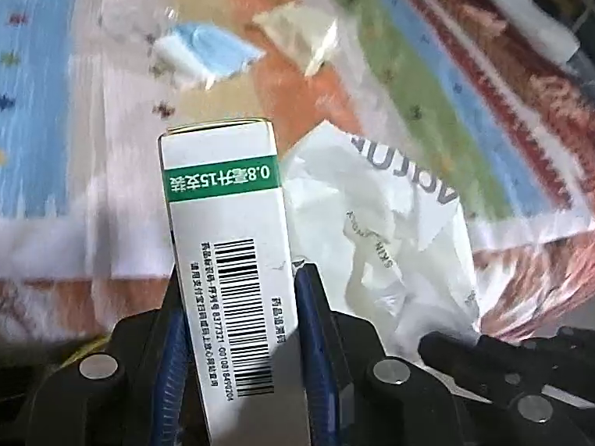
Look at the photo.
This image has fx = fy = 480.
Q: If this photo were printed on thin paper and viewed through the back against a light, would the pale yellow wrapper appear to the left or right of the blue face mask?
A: left
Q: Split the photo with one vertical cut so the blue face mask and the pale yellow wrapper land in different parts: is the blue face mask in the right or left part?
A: left
